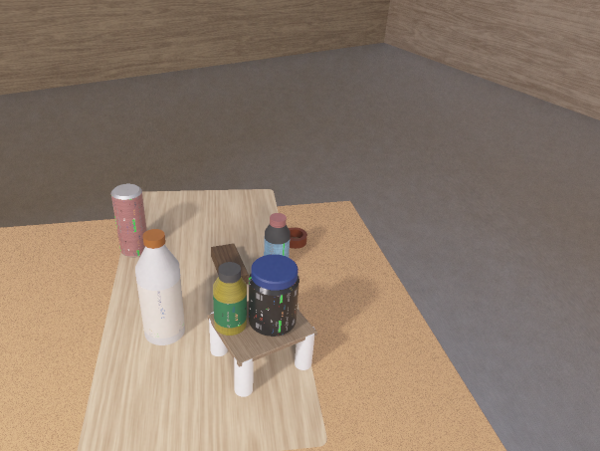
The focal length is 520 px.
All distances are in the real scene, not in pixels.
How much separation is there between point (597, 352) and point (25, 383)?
1.78 metres

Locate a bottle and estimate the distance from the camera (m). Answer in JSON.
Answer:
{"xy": [277, 236], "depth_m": 0.931}

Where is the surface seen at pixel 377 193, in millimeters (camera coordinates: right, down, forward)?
(393, -161, 2626)

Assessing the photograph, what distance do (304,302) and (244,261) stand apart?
0.16 meters

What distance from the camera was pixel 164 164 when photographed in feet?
9.00

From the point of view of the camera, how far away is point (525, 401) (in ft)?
5.24

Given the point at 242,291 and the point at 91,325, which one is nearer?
the point at 242,291

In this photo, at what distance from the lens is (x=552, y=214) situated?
256.1 centimetres

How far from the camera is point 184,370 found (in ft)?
2.51

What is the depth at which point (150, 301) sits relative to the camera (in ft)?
2.47

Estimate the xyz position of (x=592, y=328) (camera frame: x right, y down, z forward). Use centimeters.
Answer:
(107.0, 37.5, 189.3)

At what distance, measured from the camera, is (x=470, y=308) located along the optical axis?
76.47 inches

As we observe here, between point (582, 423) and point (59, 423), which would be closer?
point (59, 423)

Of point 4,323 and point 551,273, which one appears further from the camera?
point 551,273

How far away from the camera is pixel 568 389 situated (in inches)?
64.78

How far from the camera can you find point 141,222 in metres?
0.95

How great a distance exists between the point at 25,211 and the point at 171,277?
186.8 cm

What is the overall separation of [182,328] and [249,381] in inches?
6.27
